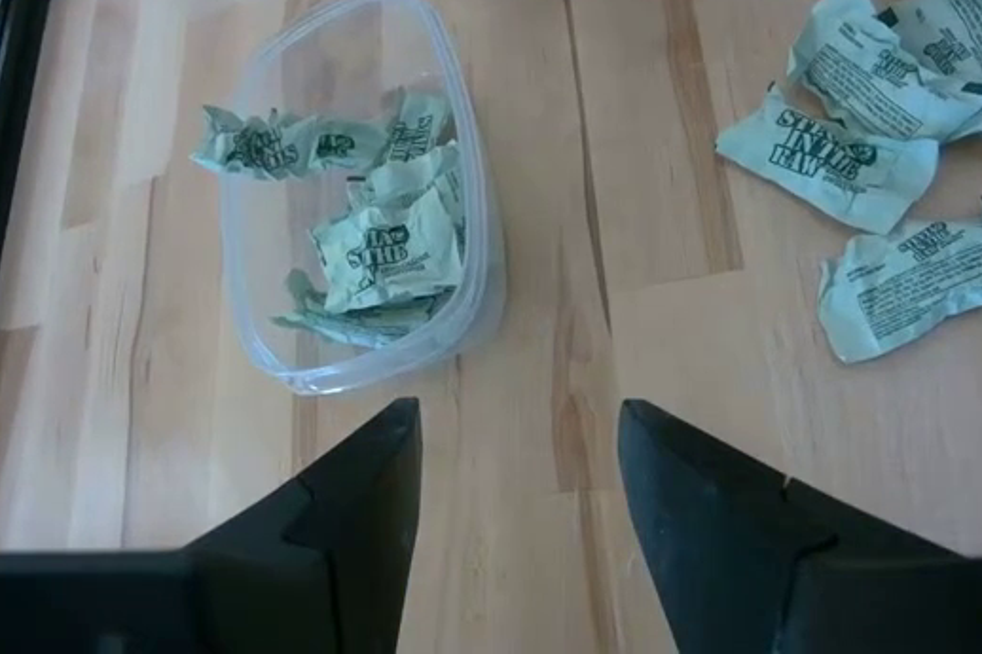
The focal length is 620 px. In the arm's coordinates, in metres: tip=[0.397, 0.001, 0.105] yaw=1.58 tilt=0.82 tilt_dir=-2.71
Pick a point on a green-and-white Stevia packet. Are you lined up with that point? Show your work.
Green-and-white Stevia packet: at (918, 275)
Spot straight below the gripper: (622, 486)
Error right in the picture ≈ 0.085 m
Error up in the picture ≈ 0.048 m
Picture right, in the arm's axes = (cos(yaw), sin(yaw)) = (cos(1.58), sin(1.58)) = (-0.009, 1.000)
Picture up, in the arm's axes = (-sin(yaw), cos(yaw)) = (-1.000, -0.009)
Move = error right × picture right + error up × picture up = 0.085 × (-0.009, 1.000) + 0.048 × (-1.000, -0.009) = (-0.049, 0.085) m
Goal = tip + move = (0.397, 0.001) + (-0.049, 0.085) = (0.348, 0.086) m
Length of the move = √((-0.049)² + 0.085²) = 0.098 m
Lined up (within 0.02 m)? 0.098 ≥ 0.02, so no
